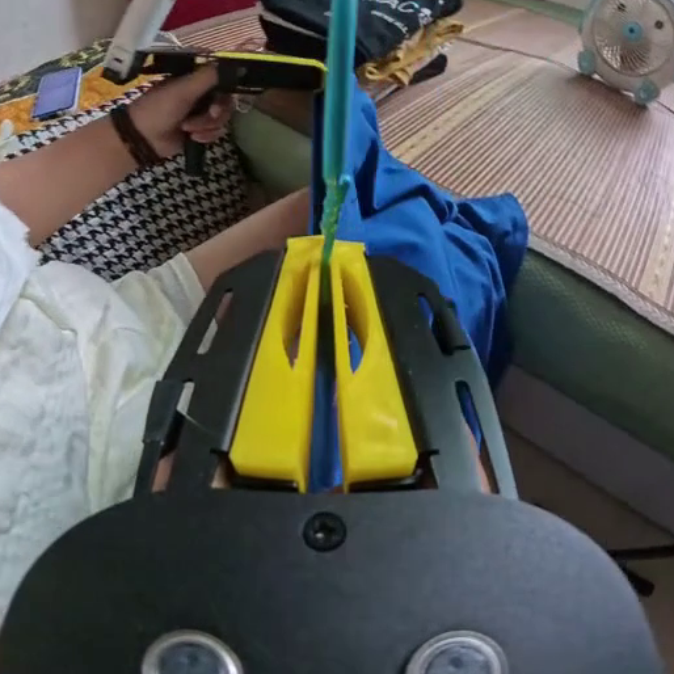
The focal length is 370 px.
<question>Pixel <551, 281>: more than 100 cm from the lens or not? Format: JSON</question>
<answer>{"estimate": false}</answer>
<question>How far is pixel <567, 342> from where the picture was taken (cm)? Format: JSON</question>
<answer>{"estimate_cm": 50.5}</answer>
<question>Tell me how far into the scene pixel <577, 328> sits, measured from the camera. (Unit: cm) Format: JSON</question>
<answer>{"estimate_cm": 48.6}</answer>
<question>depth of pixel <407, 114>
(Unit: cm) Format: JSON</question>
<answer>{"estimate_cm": 69.7}</answer>
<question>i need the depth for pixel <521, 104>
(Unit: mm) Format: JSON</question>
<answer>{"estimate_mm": 700}</answer>
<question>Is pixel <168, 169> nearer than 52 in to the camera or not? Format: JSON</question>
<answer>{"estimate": true}</answer>
